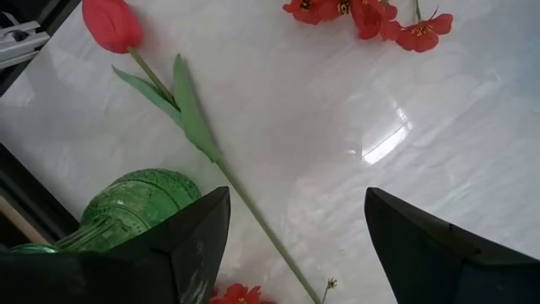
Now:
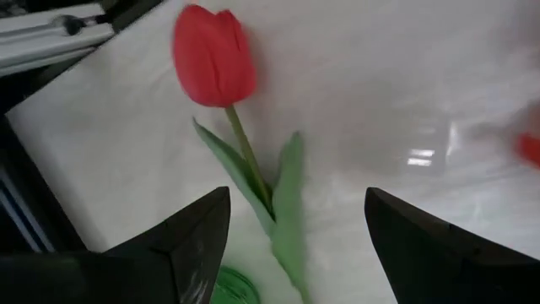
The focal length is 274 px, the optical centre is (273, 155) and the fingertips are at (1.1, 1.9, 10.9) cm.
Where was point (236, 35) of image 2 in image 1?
[121, 4]
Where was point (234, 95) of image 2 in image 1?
[127, 34]
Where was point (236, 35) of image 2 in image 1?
[121, 3]
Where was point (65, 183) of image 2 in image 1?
[41, 167]
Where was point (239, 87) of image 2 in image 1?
[129, 30]
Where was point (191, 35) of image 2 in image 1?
[93, 9]
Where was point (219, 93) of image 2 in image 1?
[118, 35]
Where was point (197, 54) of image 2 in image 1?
[99, 18]
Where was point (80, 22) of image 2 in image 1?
[25, 33]
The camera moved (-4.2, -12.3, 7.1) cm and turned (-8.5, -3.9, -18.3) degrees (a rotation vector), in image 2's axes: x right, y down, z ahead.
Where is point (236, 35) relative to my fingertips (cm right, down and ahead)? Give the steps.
Same point in image 1: (121, 4)
Lens distortion: small
With the camera's turn undone = (121, 4) rotated by (8.5, 3.9, 18.3) degrees = (194, -90)
Disparity in y = -90 - 35 = -125 px
Pixels from centre = -90 - 155 = -245 px
Depth = (focal length * move down - pixels from centre * move ahead) / disparity = (274 * (-12.3) - (-245) * 7.1) / (-125) = (-3370.2 - (-1739.5)) / (-125) = -1630.7 / (-125) = 13.0 cm
Right of the camera = (x - centre x) * depth / focal length = (236 - 273) * 13.0 / 274 = -1.8 cm
Down from the camera = (y - centre y) * depth / focal length = (35 - 155) * 13.0 / 274 = -5.7 cm
From the fingertips = (right, down, depth) - fingertips = (-1.8, -5.7, 13.0) - (1.1, 1.9, 10.9) = (-2.9, -7.6, 2.1) cm
Between the fingers? no
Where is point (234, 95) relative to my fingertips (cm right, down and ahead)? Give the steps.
Same point in image 1: (127, 34)
Lens distortion: small
With the camera's turn undone = (127, 34) rotated by (8.5, 3.9, 18.3) degrees = (192, -54)
Disparity in y = -54 - 95 = -149 px
Pixels from centre = -54 - 155 = -209 px
Depth = (focal length * move down - pixels from centre * move ahead) / disparity = (274 * (-12.3) - (-209) * 7.1) / (-149) = (-3370.2 - (-1483.9)) / (-149) = -1886.3 / (-149) = 12.7 cm
Right of the camera = (x - centre x) * depth / focal length = (234 - 273) * 12.7 / 274 = -1.8 cm
Down from the camera = (y - centre y) * depth / focal length = (95 - 155) * 12.7 / 274 = -2.8 cm
From the fingertips = (right, down, depth) - fingertips = (-1.8, -2.8, 12.7) - (1.1, 1.9, 10.9) = (-2.9, -4.7, 1.8) cm
Between the fingers? no
